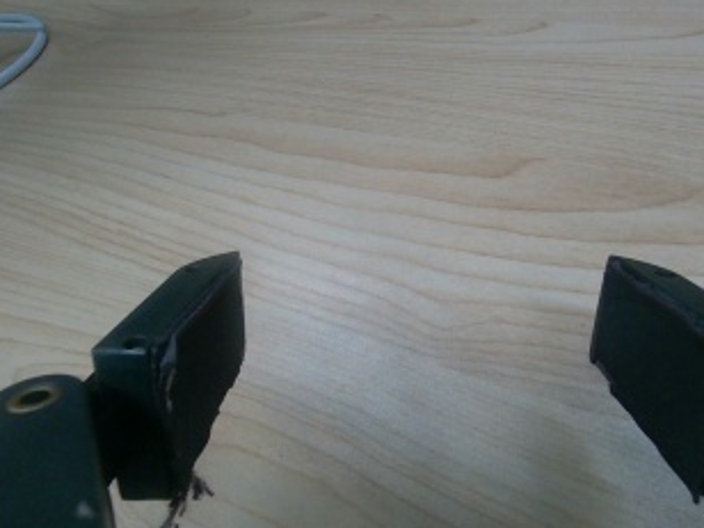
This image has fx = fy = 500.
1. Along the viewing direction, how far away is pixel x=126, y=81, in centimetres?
26.2
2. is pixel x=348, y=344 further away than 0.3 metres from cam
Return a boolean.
false
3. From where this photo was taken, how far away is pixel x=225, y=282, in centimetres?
8.9
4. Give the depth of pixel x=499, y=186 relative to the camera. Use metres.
0.164
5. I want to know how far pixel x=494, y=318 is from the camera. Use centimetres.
13.2
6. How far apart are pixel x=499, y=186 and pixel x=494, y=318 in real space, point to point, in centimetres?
5.3
